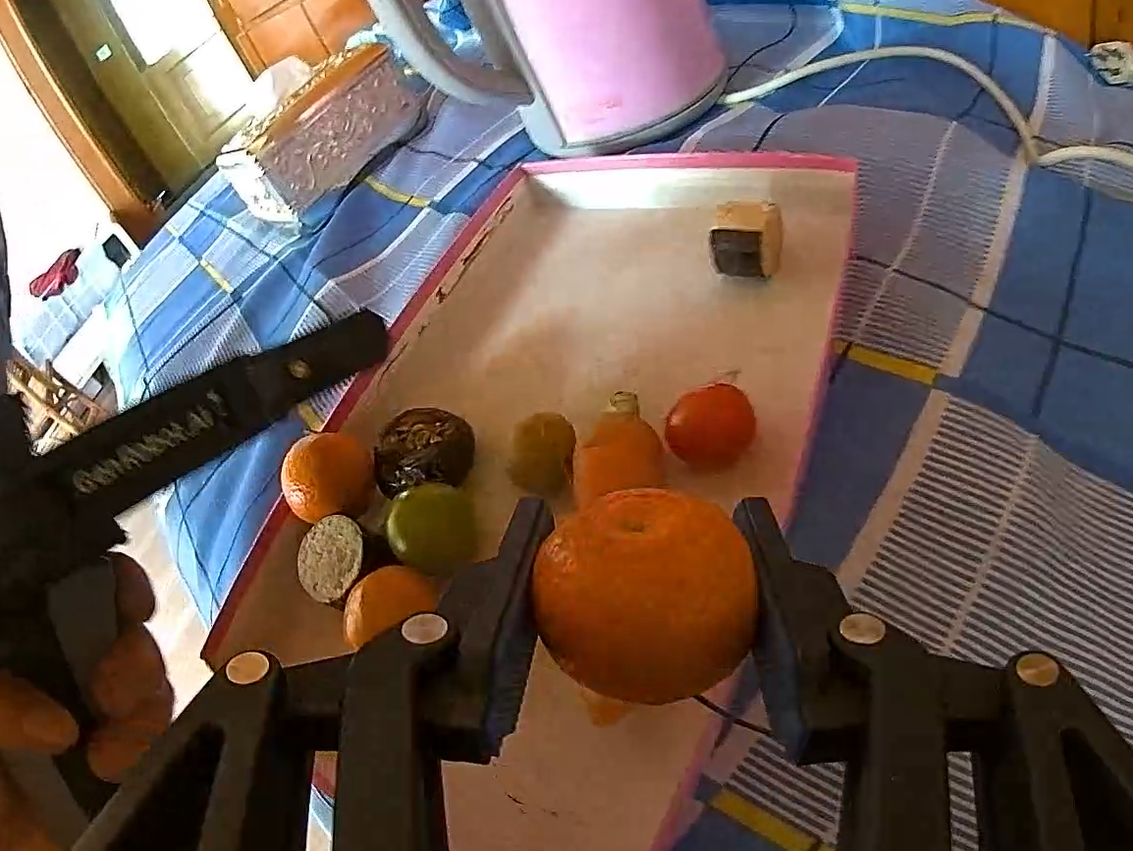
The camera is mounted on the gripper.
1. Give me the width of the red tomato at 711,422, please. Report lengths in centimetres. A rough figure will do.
3 cm
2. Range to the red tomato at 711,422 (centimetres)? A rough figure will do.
19 cm
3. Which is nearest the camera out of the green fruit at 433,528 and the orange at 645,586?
The orange
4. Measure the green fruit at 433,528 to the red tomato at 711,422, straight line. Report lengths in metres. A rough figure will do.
0.10 m
